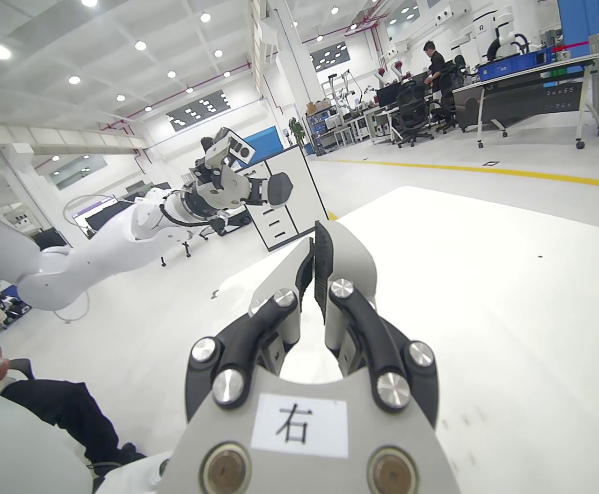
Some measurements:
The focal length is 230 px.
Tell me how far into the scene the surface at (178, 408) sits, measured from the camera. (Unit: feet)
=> About 4.2 feet
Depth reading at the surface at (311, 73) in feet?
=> About 19.6 feet
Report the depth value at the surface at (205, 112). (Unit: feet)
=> About 20.0 feet
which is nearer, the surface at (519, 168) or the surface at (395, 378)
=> The surface at (395, 378)
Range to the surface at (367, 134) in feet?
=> About 20.2 feet
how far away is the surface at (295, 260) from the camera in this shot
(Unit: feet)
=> About 0.4 feet
